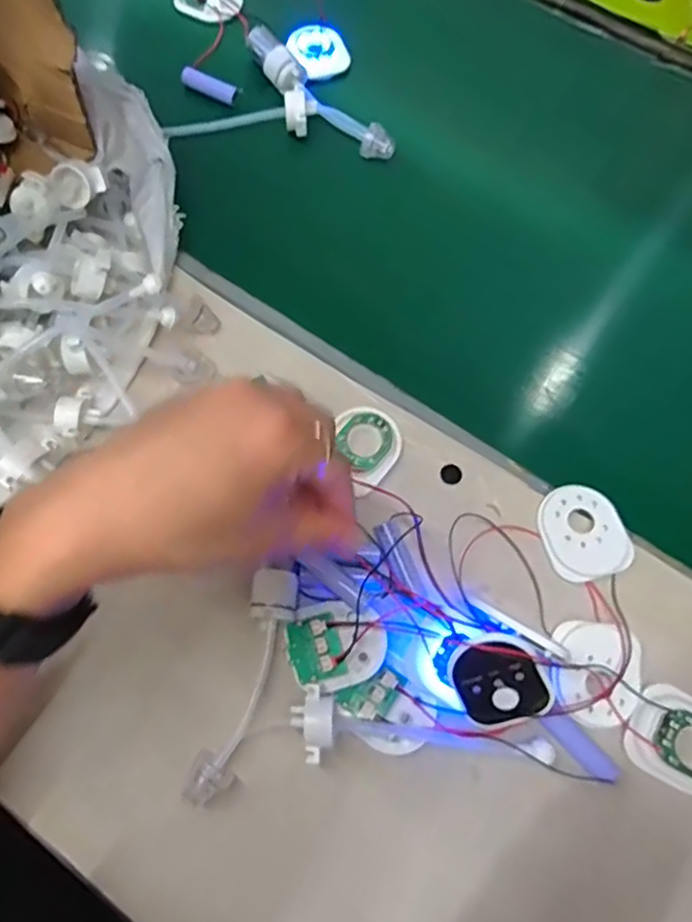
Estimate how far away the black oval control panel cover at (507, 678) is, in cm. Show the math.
Edge pixels: (453, 688), (549, 688)
Actual span ≈ 5.2 cm
Span in pixels = 549 - 453 = 96 px
Focal length ≈ 600 px
Distance = focal length · actual span / span in pixels = 600 · 5.2 / 96 = 32.5 cm
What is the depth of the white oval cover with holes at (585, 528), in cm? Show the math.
Edge pixels: (564, 485), (602, 578)
Actual span ≈ 6.1 cm
Span in pixels = √((602 - 564)² + (578 - 485)²) = 100 px
Distance = focal length · actual span / span in pixels = 600 · 6.1 / 100 = 36.6 cm
